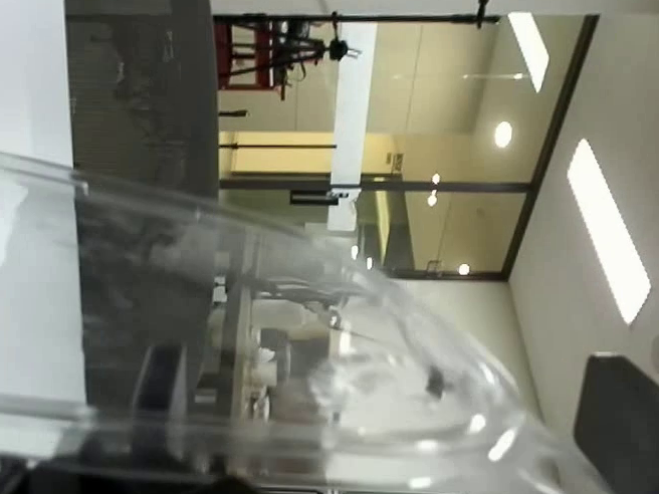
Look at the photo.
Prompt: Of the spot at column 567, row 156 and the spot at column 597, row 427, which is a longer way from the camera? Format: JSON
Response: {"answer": "spot at column 567, row 156"}

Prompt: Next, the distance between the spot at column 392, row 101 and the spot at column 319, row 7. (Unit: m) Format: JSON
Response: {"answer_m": 1.73}

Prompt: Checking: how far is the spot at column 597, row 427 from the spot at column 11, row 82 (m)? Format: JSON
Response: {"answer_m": 0.39}

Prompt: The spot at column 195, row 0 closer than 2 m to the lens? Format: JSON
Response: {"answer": true}

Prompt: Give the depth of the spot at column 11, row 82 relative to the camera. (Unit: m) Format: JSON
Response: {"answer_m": 0.43}

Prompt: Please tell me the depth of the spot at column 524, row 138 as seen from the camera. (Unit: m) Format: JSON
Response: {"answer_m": 5.37}

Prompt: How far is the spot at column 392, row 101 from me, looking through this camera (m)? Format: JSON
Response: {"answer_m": 5.09}

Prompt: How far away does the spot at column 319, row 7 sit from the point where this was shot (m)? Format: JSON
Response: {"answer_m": 3.43}

